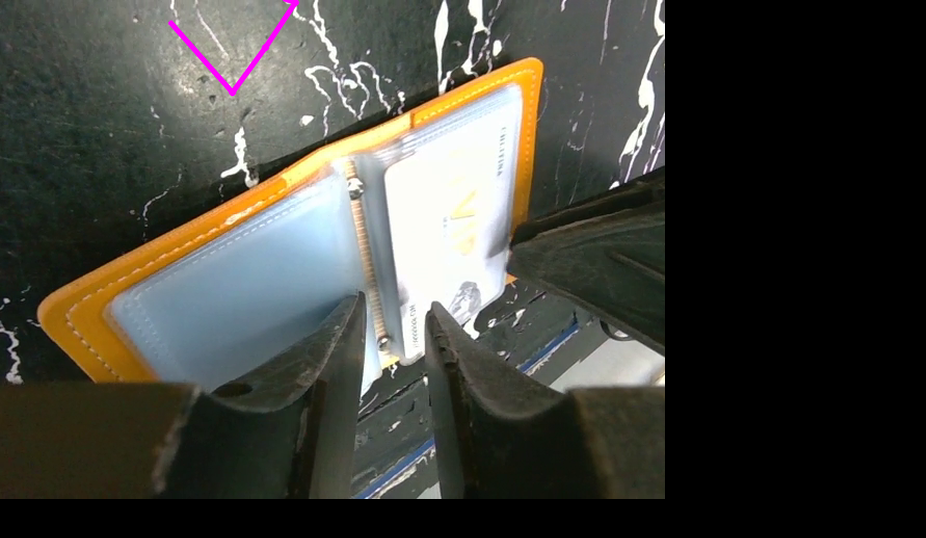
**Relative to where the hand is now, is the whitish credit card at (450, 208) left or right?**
Right

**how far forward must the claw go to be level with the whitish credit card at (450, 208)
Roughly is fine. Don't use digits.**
One inch

